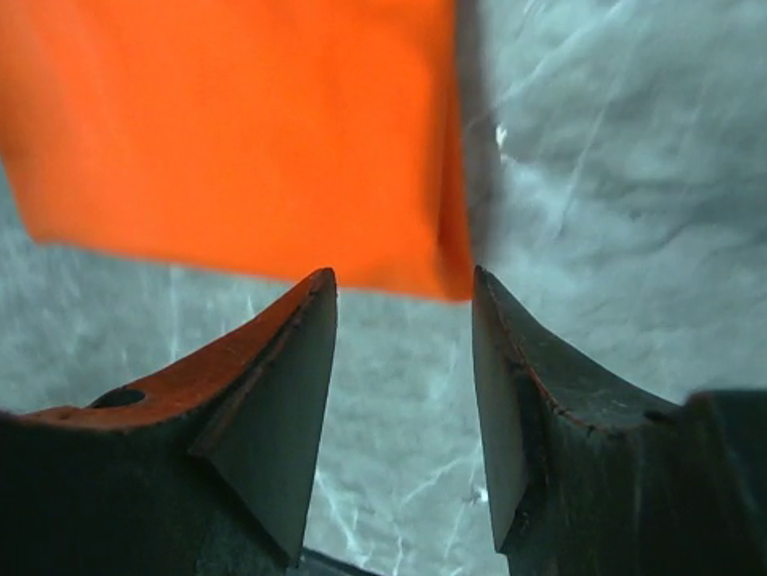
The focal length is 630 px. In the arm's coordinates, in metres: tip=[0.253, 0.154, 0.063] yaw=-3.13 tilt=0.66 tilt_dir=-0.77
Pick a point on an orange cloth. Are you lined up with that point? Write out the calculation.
Orange cloth: pixel (204, 18)
Going straight down, the gripper lands at: (491, 206)
Error right in the picture: about -0.090 m
Error up in the picture: about 0.052 m
Picture right, in the arm's axes = (cos(yaw), sin(yaw)) = (cos(-3.13), sin(-3.13)) = (-1.000, -0.012)
Picture up, in the arm's axes = (-sin(yaw), cos(yaw)) = (0.012, -1.000)
Move = error right * picture right + error up * picture up = -0.090 * (-1.000, -0.012) + 0.052 * (0.012, -1.000) = (0.091, -0.051) m
New position = tip + move = (0.253, 0.154) + (0.091, -0.051) = (0.344, 0.103) m
Distance to move = sqrt(0.091^2 + (-0.051)^2) = 0.104 m
Lined up (within 0.02 m)? 0.104 >= 0.02, so no
